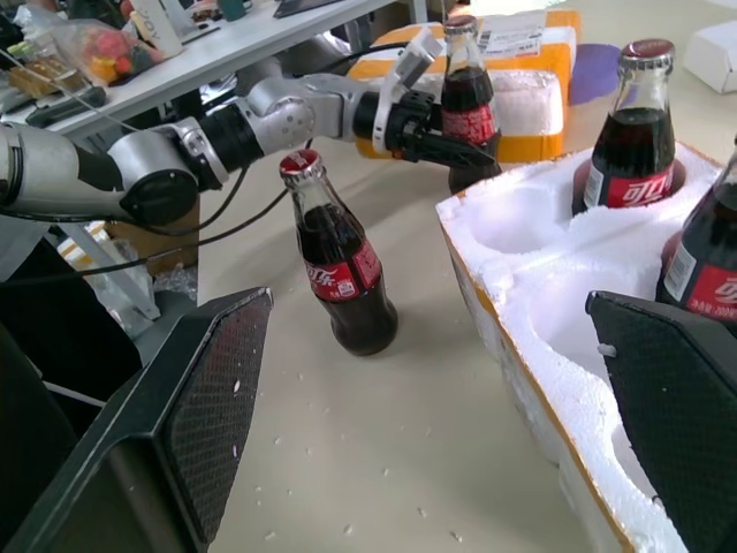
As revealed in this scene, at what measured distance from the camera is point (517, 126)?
18.49 inches

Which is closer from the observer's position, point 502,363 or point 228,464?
point 228,464

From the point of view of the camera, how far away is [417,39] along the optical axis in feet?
1.200

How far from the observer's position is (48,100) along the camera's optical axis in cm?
125.0

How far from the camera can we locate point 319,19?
1.260m

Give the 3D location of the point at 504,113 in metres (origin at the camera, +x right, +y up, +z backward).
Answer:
(0.143, 0.166, -0.466)

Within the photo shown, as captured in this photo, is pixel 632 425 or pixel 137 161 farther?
pixel 137 161

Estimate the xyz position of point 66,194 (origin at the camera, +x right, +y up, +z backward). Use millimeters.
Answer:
(-238, 64, -358)

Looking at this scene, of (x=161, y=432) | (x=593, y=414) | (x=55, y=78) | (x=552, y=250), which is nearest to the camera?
(x=161, y=432)

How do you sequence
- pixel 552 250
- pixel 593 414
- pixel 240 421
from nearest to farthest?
pixel 240 421
pixel 593 414
pixel 552 250

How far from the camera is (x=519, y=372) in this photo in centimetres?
25.4

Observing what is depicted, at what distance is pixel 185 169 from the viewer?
40.4 cm

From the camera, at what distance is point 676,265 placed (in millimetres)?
241

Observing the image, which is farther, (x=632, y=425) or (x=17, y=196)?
(x=17, y=196)

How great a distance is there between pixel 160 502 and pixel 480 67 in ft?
1.353

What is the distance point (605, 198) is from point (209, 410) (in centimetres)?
29.8

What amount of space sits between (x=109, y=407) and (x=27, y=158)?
36.4 centimetres

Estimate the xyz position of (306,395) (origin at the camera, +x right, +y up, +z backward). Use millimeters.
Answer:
(-47, -96, -364)

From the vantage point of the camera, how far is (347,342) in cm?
36.5

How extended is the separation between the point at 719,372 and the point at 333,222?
252 mm

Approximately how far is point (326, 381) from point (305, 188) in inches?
6.44

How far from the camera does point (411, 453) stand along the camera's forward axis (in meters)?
0.311

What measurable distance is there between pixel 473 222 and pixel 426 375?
0.120 metres
